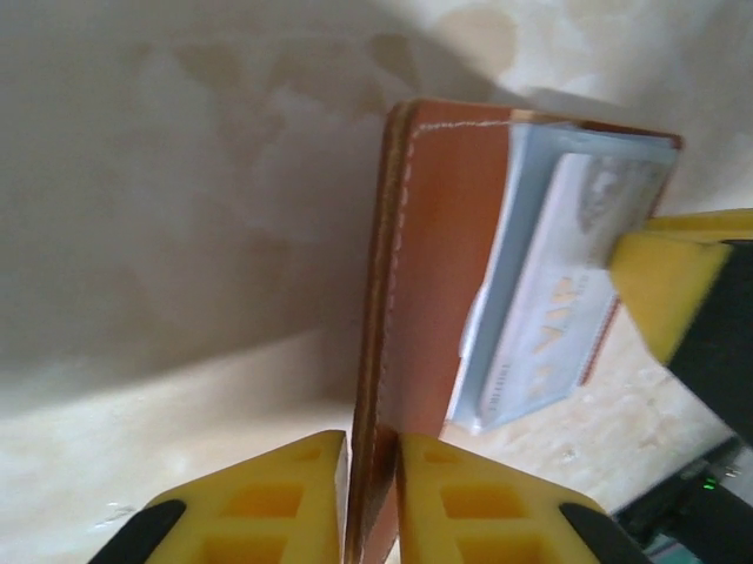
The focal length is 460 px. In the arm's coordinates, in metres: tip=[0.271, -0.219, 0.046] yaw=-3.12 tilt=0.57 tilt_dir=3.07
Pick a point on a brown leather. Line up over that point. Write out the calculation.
Brown leather: at (442, 173)
Going straight down, the gripper lands at: (372, 454)
Gap right in the image ≈ 0.026 m
Gap up in the image ≈ 0.050 m
Image right, in the arm's axes = (cos(yaw), sin(yaw)) = (cos(-3.12), sin(-3.12)) = (-1.000, -0.022)
Image up, in the arm's axes = (-sin(yaw), cos(yaw)) = (0.022, -1.000)
Move = gap right × image right + gap up × image up = 0.026 × (-1.000, -0.022) + 0.050 × (0.022, -1.000) = (-0.025, -0.051) m
Target = tip + move = (0.271, -0.219) + (-0.025, -0.051) = (0.246, -0.270) m
Distance to move = √((-0.025)² + (-0.051)²) = 0.057 m
Already lined up (within 0.02 m)? 0.057 ≥ 0.02, so no
